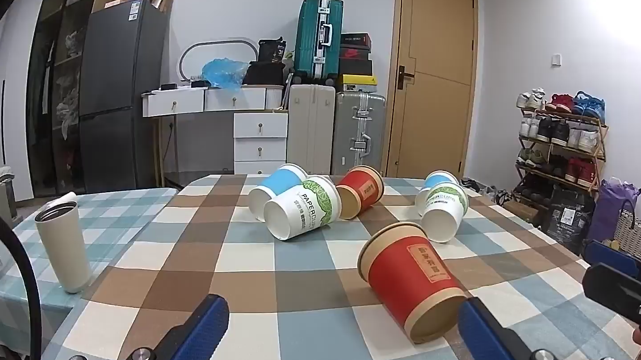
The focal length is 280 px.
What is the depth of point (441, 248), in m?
0.357
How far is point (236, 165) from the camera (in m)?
1.684
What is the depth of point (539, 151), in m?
1.607
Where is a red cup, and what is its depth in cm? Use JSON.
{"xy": [409, 279], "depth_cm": 19.8}
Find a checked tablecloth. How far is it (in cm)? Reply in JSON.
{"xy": [304, 339], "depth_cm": 19.6}
